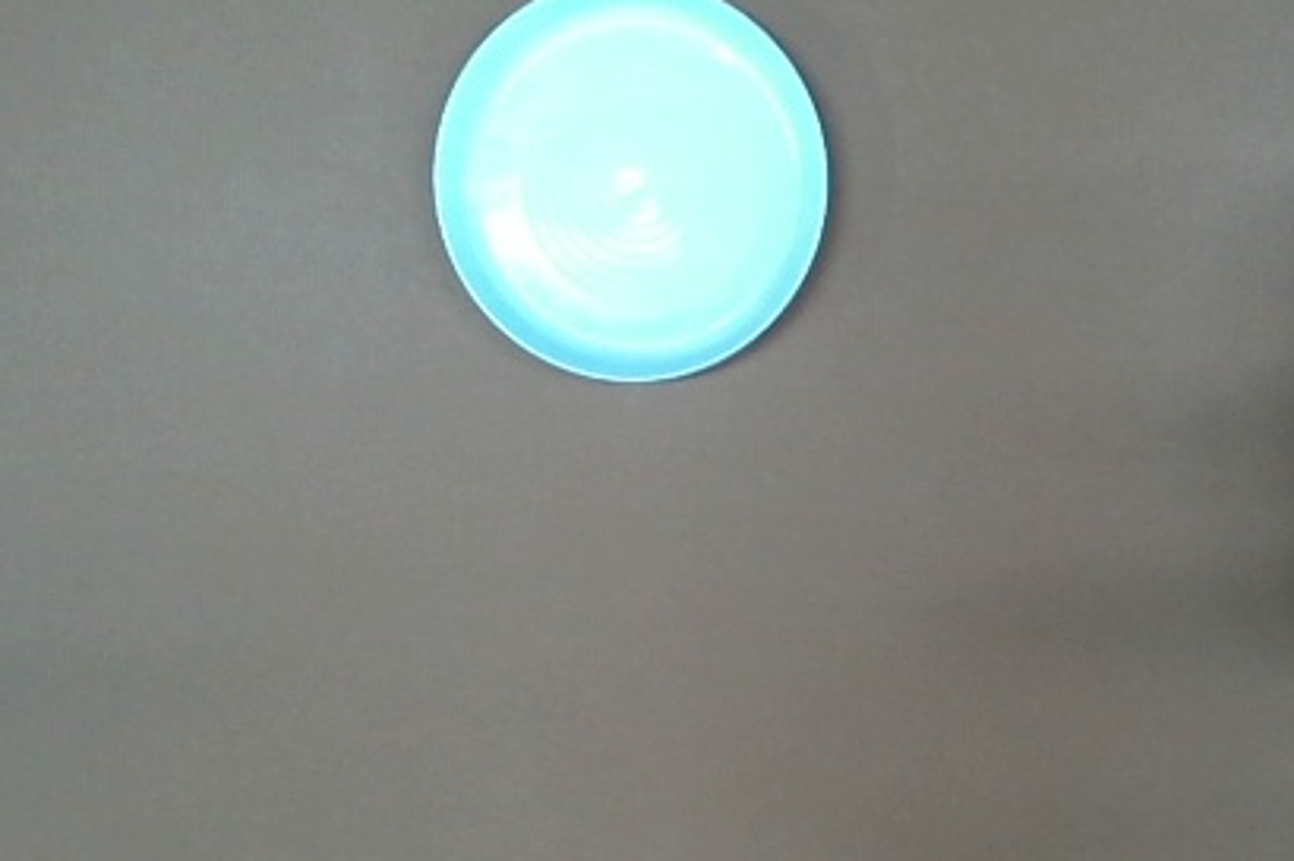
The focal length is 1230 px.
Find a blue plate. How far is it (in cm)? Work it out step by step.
Pixel: (635, 178)
Edges: (433, 179), (828, 179)
Apparent size = 828 - 433 = 395 px
Physical size ≈ 18.5 cm
Depth = focal length * physical size / apparent size = 1230 * 18.5 / 395 = 57.6 cm
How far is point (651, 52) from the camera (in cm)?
57.2
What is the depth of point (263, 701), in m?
0.632
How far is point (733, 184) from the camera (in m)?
0.582
